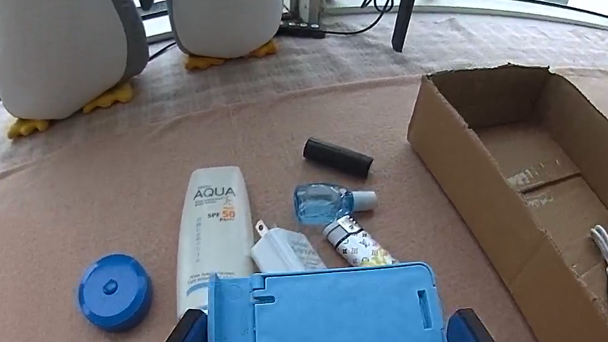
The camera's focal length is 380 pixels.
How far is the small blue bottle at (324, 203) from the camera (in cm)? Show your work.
Physical span ≈ 5.5 cm
Edges: (294, 203), (375, 203)
Apparent span = 375 − 294 = 81 px
Distance = focal length × physical span / apparent span = 380 × 5.5 / 81 = 25.8 cm
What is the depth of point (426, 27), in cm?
47.6
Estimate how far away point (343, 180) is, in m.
0.277
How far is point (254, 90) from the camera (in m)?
0.343
